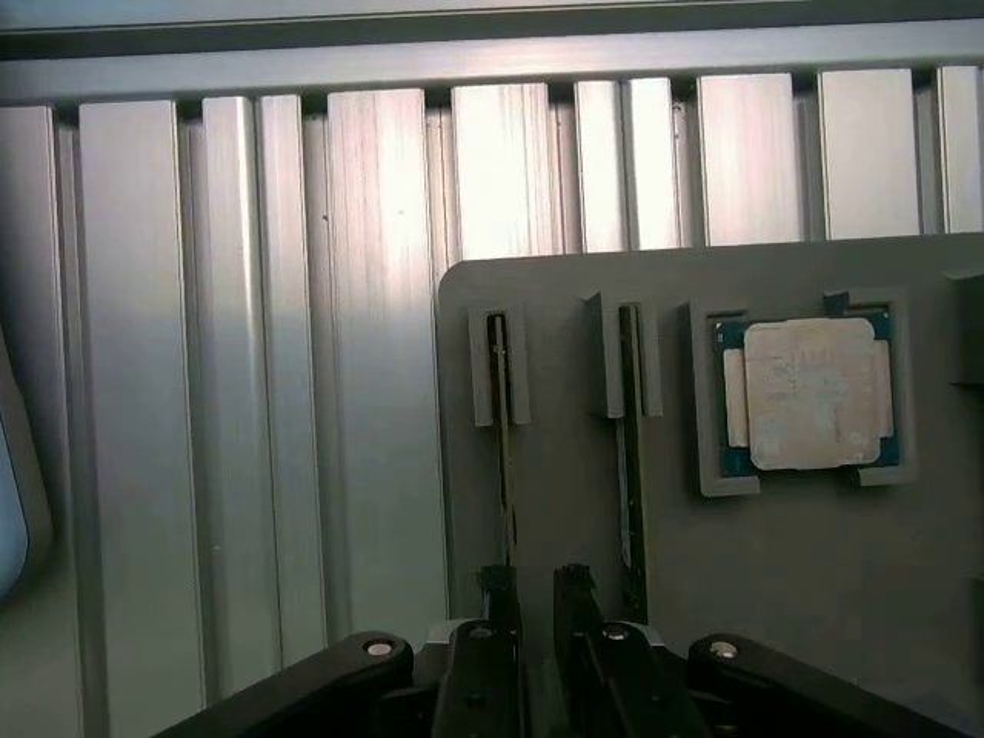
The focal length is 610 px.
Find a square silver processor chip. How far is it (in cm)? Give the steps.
Location: (811, 385)
Edges: (808, 320), (817, 468)
Size in the image = sqrt((817 - 808)**2 + (468 - 320)**2) = 148 px
True size ~ 4.3 cm
Distance = focal length * true size / size in the image = 610 * 4.3 / 148 = 17.7 cm
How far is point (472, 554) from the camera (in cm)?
18.8
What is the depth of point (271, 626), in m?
0.192
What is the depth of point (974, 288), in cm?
18.1
